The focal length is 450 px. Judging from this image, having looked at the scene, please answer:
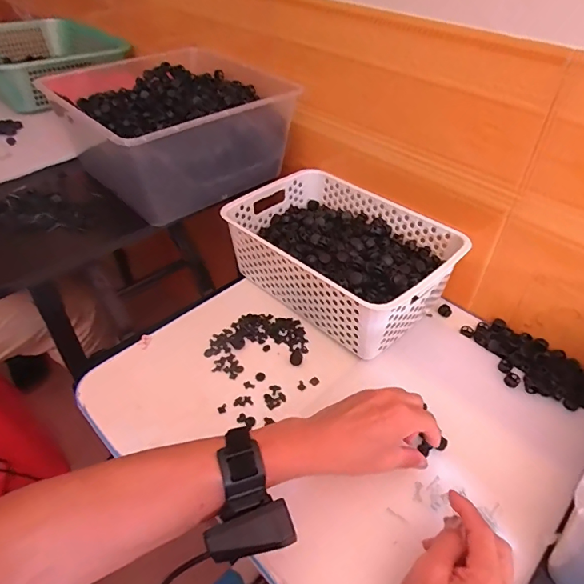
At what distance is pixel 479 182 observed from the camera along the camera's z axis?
1.963ft

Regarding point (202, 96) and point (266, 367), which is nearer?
point (266, 367)

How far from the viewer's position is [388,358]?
1.922ft

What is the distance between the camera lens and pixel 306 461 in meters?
0.40

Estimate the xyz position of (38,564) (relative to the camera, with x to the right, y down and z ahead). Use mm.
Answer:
(-171, 184, 301)

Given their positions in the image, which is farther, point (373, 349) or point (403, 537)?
point (373, 349)

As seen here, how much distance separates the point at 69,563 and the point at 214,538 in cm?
10.4

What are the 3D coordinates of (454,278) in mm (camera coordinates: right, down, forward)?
(243, -21, 672)

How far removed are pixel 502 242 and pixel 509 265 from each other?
0.114 feet

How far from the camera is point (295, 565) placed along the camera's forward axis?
42.0cm

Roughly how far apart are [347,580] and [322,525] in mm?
51

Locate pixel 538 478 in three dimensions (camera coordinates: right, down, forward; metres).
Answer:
(0.262, 0.198, 0.475)

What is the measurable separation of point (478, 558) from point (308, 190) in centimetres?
57.5

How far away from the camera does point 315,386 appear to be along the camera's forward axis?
1.864 feet

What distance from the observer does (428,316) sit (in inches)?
25.88

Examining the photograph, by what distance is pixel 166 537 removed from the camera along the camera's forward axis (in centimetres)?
35.3

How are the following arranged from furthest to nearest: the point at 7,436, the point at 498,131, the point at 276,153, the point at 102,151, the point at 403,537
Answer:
1. the point at 7,436
2. the point at 102,151
3. the point at 276,153
4. the point at 498,131
5. the point at 403,537

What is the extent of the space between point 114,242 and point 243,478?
0.39 m

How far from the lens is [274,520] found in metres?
0.36

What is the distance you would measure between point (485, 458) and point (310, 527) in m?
0.21

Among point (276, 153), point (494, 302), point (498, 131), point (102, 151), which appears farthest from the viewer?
point (102, 151)

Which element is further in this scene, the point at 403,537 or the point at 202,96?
the point at 202,96

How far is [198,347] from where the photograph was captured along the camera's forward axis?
61.1cm
